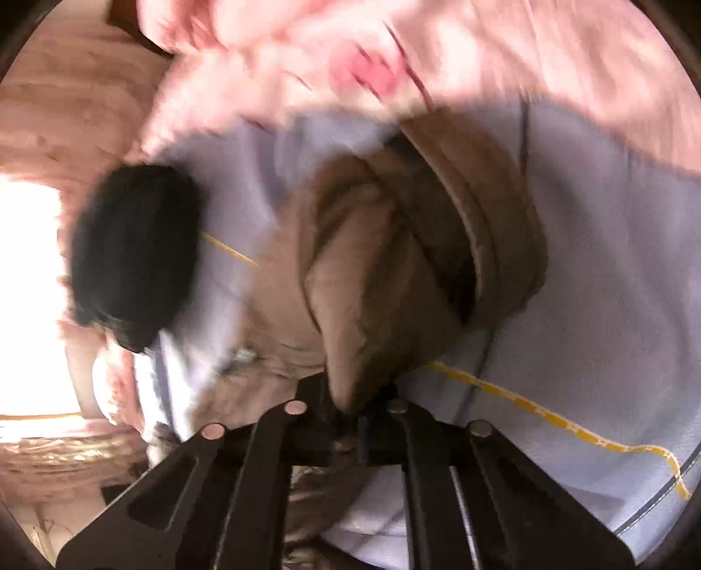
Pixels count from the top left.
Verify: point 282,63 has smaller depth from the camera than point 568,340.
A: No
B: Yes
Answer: A
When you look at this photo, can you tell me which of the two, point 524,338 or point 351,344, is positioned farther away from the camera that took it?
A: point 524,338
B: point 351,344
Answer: A
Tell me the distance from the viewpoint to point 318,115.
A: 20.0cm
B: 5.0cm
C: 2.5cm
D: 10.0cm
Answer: A
